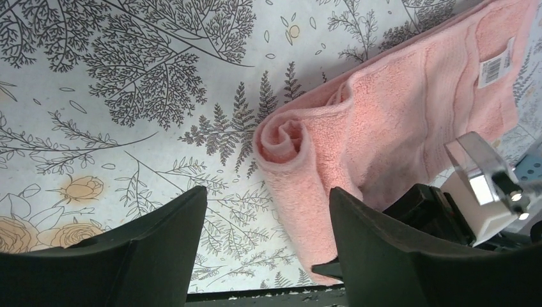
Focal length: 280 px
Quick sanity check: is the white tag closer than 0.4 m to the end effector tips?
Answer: yes
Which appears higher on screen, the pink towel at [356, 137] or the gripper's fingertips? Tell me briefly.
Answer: The pink towel at [356, 137] is higher in the frame.
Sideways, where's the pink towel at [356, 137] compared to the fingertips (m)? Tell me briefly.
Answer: I'd say 0.072 m to the right.
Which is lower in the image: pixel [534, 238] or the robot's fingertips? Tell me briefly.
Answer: In the image, pixel [534, 238] appears lower than the robot's fingertips.
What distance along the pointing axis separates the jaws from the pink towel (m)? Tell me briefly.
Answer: 0.077 m along the approach axis.
